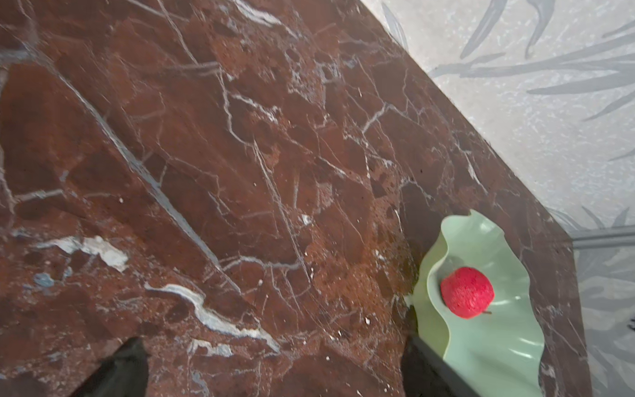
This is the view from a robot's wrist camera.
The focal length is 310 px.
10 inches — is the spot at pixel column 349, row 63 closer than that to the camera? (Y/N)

N

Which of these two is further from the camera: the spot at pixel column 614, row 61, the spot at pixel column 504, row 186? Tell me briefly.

That's the spot at pixel column 504, row 186.

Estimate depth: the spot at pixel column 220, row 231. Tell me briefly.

Looks like 10.2 inches.

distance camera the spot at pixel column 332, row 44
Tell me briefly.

16.3 inches, roughly.

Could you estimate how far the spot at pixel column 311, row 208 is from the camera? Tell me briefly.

The depth is 13.1 inches.

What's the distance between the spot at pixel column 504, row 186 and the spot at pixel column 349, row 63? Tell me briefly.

My estimate is 16.6 inches.

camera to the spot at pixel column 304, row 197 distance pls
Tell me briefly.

Roughly 13.0 inches from the viewpoint.

